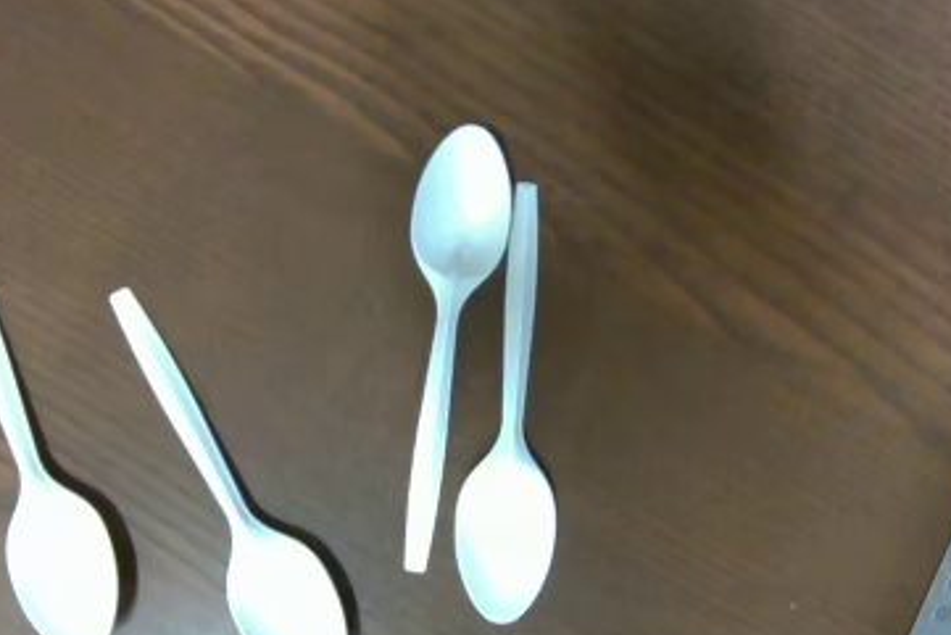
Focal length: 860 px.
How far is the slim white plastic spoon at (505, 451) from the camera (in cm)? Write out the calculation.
Actual span ≈ 13.4 cm
Edge pixels: (505, 270), (505, 623)
Apparent span = 623 − 270 = 353 px
Distance from the camera = focal length × actual span ÷ apparent span = 860 × 13.4 ÷ 353 = 32.6 cm
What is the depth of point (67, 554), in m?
0.31
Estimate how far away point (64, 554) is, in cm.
31.0
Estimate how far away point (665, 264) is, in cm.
33.9
